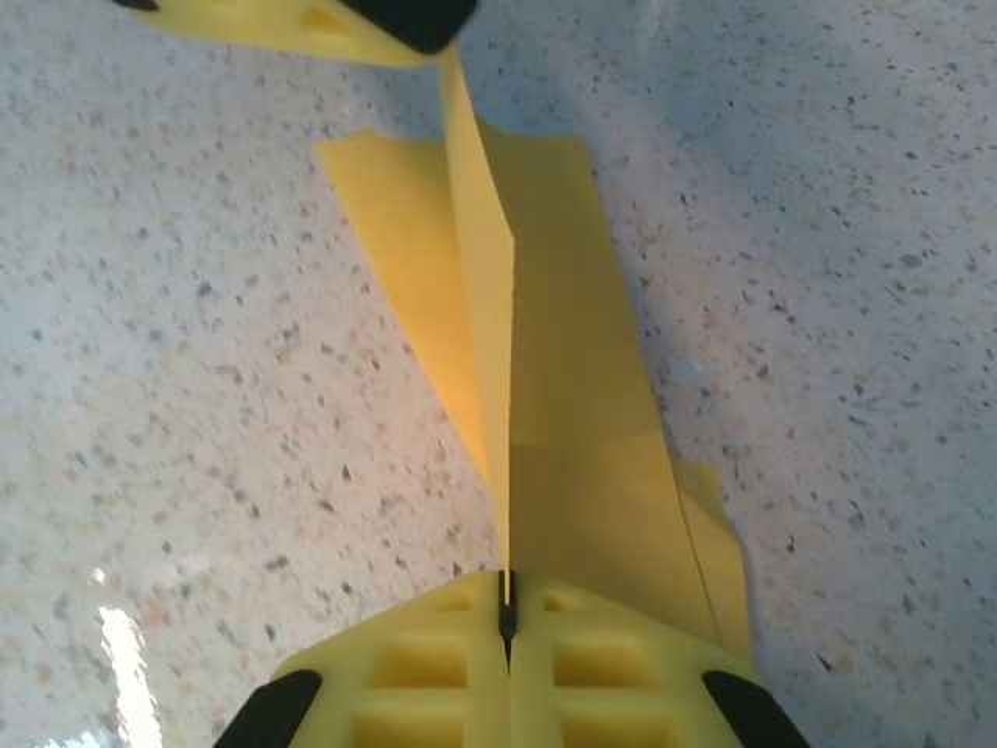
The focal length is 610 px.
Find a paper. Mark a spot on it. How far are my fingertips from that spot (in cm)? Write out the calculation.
Where the fingertips would meet: at (509, 606), depth ≈ 9.3 cm
Paper: at (597, 479), depth ≈ 12.5 cm
Forward = object depth - fingertip depth = 12.5 - 9.3 = 3.2 cm
Right of the fingertips ≈ 1.8 cm
Down from the fingertips ≈ -1.4 cm
Straight-line distance = √(forward² + right² + down²) = √(3.2² + 1.8² + (-1.4)²) = 3.9 cm
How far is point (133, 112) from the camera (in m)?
0.183
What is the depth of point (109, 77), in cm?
19.1
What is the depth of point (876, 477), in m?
0.127
